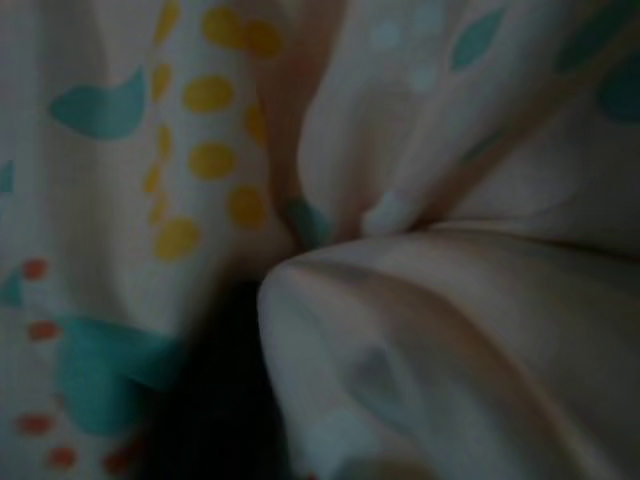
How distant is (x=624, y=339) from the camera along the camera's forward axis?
0.086 m

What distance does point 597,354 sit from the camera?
8.5cm

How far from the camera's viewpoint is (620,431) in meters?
0.078

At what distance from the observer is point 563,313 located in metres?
0.086

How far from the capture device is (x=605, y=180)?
90 millimetres

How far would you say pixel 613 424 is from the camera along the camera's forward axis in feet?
0.265
